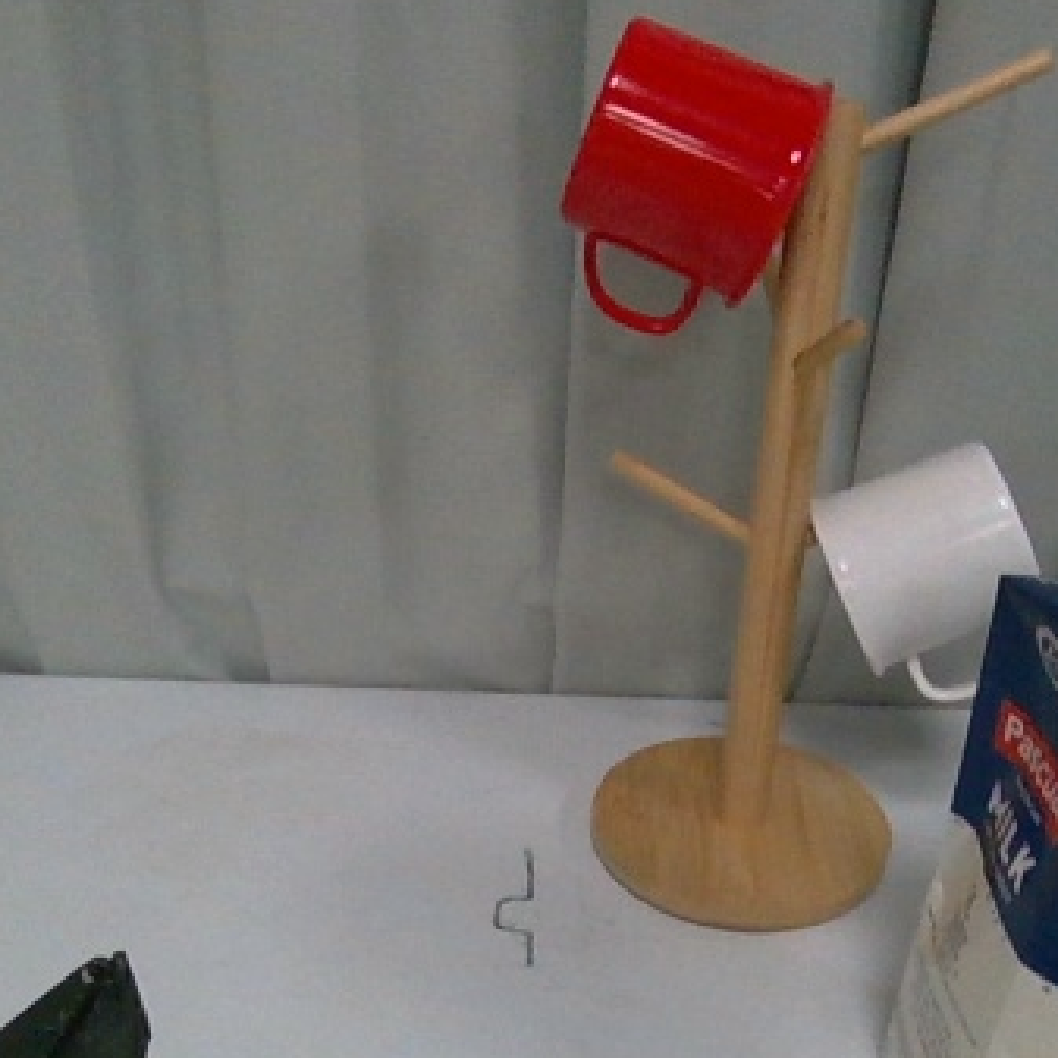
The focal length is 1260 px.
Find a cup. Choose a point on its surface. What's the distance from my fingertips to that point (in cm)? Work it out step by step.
Where the fingertips would meet: pixel (624, 968), depth ≈ 10.2 cm
Cup: pixel (698, 139), depth ≈ 36.9 cm
Ahead = object depth - fingertip depth = 36.9 - 10.2 = 26.7 cm
Right of the fingertips ≈ 4.6 cm
Down from the fingertips ≈ -18.9 cm
Distance = √(ahead² + right² + down²) = √(26.7² + 4.6² + (-18.9)²) = 33.0 cm
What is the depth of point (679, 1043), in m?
0.439
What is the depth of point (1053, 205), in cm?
47.3
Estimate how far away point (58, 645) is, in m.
0.632
